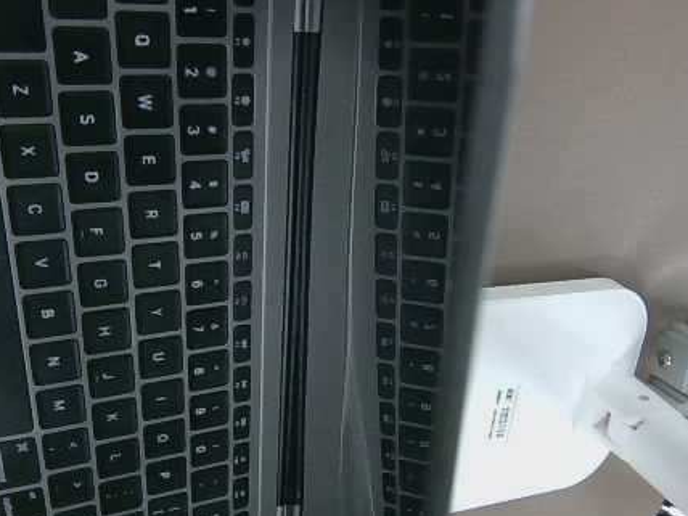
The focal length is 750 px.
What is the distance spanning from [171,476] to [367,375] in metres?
0.094

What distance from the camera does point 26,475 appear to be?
0.278 m

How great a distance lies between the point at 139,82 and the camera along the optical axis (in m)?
0.244

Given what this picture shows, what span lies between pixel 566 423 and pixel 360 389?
118 mm

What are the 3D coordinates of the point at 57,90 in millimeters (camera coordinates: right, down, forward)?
(-89, -52, 235)

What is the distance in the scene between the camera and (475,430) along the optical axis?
358mm

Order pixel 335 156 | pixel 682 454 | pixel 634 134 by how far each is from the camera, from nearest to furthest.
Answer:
1. pixel 335 156
2. pixel 682 454
3. pixel 634 134

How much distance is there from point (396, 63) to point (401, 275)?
0.280 feet

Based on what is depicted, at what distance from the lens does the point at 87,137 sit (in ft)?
0.799

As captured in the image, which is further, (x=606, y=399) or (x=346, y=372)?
(x=606, y=399)

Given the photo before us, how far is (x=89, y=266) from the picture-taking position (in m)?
0.259

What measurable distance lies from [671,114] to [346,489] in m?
0.230

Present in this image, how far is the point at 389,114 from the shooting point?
285 millimetres

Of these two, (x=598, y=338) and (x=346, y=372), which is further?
(x=598, y=338)

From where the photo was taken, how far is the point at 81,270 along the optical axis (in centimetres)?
25.9

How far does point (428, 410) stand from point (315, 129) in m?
0.145

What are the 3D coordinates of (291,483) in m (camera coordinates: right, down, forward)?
(-0.024, 0.102, 0.333)

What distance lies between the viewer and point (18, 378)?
0.864 feet

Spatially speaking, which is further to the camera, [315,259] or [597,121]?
[597,121]

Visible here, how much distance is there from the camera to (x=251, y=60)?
0.841 feet

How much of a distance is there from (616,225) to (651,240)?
2.7cm

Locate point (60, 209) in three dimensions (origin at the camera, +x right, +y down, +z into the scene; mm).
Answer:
(-95, -16, 248)

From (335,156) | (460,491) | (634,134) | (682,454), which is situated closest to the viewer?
(335,156)
